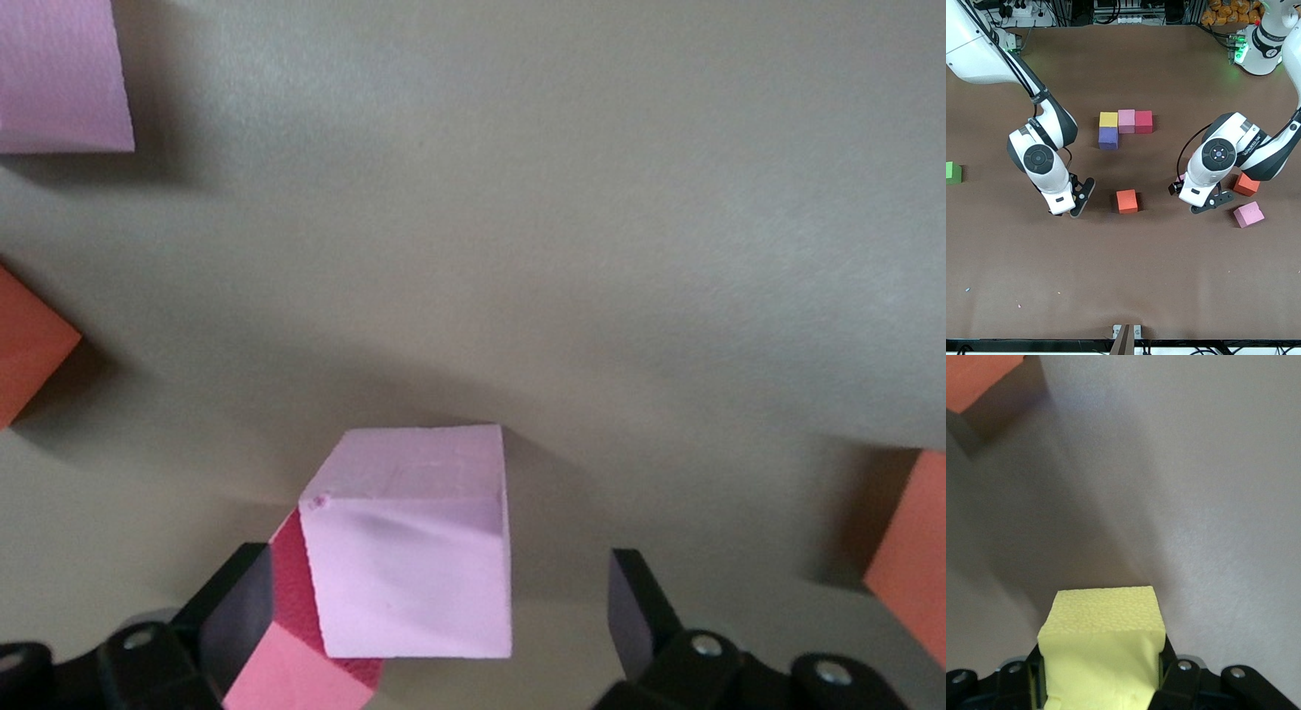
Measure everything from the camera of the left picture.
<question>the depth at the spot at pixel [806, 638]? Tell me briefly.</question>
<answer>The spot at pixel [806, 638] sits 24.6cm from the camera.</answer>
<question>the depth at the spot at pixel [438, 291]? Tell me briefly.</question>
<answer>The spot at pixel [438, 291] sits 21.8cm from the camera.</answer>
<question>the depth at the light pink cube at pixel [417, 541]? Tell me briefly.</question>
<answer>The light pink cube at pixel [417, 541] sits 17.8cm from the camera.</answer>
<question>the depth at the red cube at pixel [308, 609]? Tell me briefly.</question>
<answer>The red cube at pixel [308, 609] sits 20.3cm from the camera.</answer>
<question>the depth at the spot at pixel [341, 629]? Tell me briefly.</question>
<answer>The spot at pixel [341, 629] sits 18.8cm from the camera.</answer>
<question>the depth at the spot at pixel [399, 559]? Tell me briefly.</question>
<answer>The spot at pixel [399, 559] sits 18.0cm from the camera.</answer>
